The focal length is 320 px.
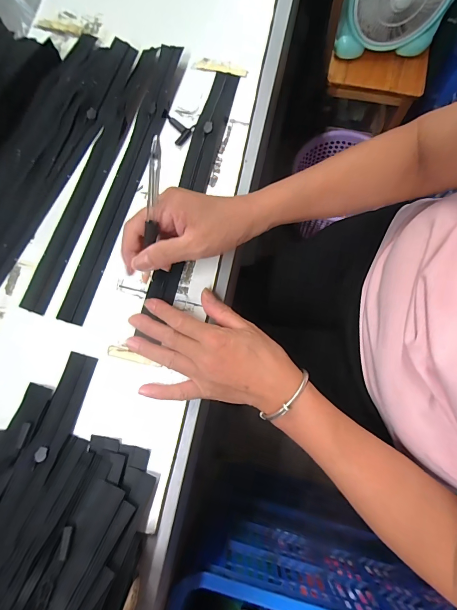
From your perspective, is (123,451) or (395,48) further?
(395,48)

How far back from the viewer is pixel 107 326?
13.43 inches

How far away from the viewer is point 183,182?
375 mm

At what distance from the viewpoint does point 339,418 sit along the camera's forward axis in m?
0.30

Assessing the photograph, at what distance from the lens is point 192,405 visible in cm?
32.9

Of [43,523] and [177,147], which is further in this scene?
[177,147]

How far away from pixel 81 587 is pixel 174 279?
27.6 centimetres

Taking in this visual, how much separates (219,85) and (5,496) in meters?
0.49

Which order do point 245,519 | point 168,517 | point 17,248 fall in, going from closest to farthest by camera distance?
point 168,517, point 17,248, point 245,519

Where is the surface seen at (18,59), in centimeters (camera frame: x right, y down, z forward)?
(-27.4, -32.0, 41.8)

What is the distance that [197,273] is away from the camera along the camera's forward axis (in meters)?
0.35

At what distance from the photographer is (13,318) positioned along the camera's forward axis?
346 millimetres

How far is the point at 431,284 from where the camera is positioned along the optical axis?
276 mm

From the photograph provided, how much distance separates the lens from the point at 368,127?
1.28 meters

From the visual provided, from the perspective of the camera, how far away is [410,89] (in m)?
0.74

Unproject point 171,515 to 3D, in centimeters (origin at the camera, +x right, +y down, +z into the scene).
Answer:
(-5.5, 20.6, 31.3)

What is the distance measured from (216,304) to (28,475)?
0.24 metres

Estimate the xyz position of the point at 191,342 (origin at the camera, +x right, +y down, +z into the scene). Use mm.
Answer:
(-36, 37, 313)

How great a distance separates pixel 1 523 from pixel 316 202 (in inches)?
16.26

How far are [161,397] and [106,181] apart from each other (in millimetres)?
251

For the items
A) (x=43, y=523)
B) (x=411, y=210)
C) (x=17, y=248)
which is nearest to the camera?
(x=43, y=523)

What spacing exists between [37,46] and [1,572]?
578mm

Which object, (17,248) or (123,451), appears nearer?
(123,451)
